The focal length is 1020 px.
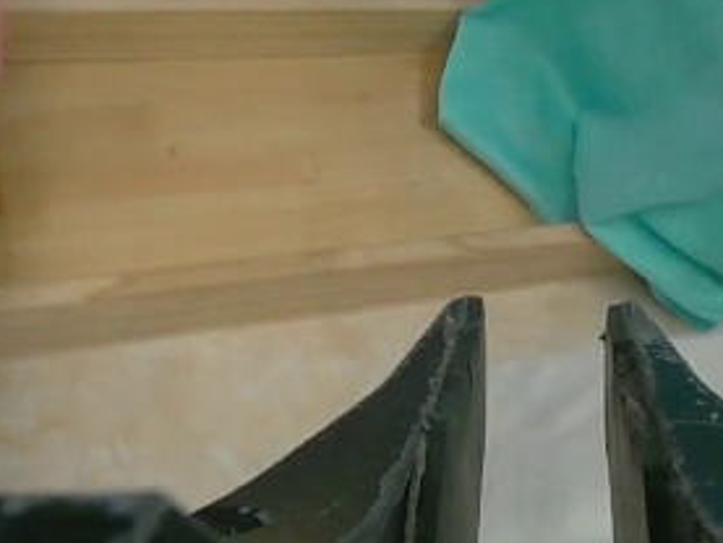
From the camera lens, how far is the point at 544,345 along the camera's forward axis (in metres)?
0.69

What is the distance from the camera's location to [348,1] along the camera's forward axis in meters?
0.77

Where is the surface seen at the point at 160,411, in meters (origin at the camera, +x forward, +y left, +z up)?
(0.618, 0.112, -0.079)

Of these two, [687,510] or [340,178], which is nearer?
[687,510]

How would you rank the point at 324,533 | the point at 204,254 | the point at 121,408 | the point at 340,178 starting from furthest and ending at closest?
the point at 340,178
the point at 204,254
the point at 121,408
the point at 324,533

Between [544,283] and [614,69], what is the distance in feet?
0.56

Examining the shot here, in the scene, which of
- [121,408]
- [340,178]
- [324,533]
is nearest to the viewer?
[324,533]

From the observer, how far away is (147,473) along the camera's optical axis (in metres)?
0.60

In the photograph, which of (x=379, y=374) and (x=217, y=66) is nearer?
(x=379, y=374)

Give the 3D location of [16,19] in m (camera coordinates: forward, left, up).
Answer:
(0.706, 0.224, 0.167)

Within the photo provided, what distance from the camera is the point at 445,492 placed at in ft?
0.30

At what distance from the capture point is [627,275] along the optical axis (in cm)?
73.4

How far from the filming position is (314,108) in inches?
30.04

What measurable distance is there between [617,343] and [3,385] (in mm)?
537

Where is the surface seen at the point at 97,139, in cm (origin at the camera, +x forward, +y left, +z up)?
(71.0, 17.2, 8.9)

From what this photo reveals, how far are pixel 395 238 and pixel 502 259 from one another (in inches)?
3.09

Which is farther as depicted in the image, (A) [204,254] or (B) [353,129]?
(B) [353,129]

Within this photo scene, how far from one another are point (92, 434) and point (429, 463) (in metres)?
0.54

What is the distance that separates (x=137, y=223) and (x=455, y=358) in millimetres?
580

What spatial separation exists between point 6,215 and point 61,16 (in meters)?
0.14

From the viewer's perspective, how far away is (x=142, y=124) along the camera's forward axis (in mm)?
724

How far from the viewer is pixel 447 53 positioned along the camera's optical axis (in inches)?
32.05

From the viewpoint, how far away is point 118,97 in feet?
2.40
